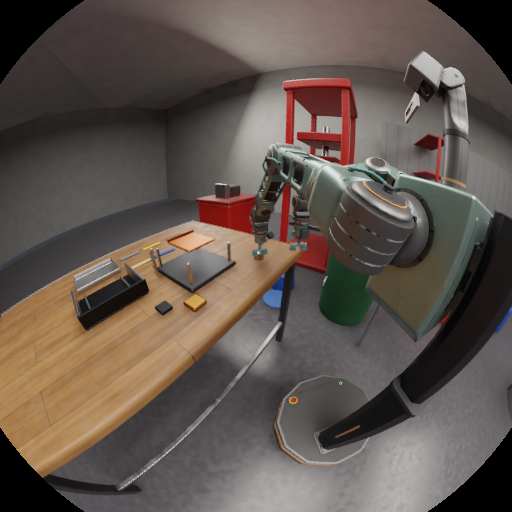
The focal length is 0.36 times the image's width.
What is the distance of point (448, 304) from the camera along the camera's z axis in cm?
20.0

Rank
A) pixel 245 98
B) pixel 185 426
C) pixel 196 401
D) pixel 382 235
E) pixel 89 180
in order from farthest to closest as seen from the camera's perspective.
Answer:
pixel 89 180
pixel 245 98
pixel 196 401
pixel 185 426
pixel 382 235

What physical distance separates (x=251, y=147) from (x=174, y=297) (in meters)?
5.428

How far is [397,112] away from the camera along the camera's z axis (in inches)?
96.43

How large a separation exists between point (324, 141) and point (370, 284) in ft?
7.339

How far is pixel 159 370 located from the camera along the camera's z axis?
14.54 inches

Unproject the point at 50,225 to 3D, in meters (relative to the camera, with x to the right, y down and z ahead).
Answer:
(-7.241, -1.075, 3.558)

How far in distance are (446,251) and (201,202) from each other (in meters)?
2.845

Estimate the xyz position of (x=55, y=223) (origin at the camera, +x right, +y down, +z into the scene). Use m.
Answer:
(-7.120, -1.154, 3.731)

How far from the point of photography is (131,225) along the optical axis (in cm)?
425.2

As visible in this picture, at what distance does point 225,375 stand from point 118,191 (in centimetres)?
786.2

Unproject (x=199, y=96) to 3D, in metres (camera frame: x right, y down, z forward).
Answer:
(-2.115, -5.972, 4.916)

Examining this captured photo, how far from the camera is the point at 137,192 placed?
653.1 centimetres

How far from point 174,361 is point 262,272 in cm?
52.0

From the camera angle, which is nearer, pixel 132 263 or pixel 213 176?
pixel 132 263

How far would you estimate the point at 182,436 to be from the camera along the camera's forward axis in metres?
0.544

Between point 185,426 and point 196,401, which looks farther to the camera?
point 196,401

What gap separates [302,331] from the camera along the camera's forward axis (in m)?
1.527

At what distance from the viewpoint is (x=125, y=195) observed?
239.64 inches

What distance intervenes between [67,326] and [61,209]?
24.085ft

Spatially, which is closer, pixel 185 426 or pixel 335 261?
pixel 185 426

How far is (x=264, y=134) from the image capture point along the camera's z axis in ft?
14.768

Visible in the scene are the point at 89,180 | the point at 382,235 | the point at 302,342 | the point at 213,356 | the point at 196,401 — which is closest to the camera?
the point at 382,235
